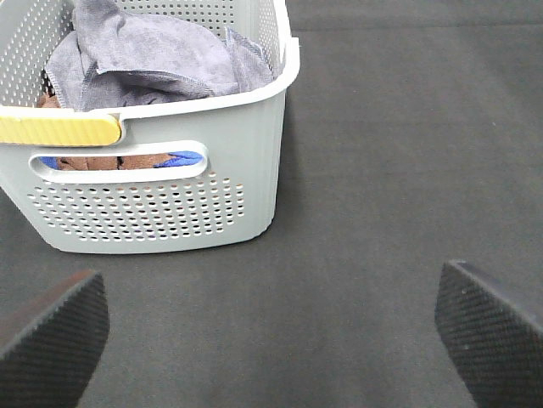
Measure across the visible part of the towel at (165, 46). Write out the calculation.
True size ≈ 22.3 cm
Opposite edges: (50, 58), (247, 39)
Size in the image = sqrt((247 - 50)^2 + (58 - 39)^2) = 198 px
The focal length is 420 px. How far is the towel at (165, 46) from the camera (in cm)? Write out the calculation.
Distance from the camera = focal length * true size / size in the image = 420 * 22.3 / 198 = 47.3 cm
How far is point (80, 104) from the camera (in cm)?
43.7
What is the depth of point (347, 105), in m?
0.566
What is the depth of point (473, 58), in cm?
64.0
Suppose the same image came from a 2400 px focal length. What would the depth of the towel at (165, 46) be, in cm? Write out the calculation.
Distance from the camera = focal length * true size / size in the image = 2400 * 22.3 / 198 = 270.3 cm
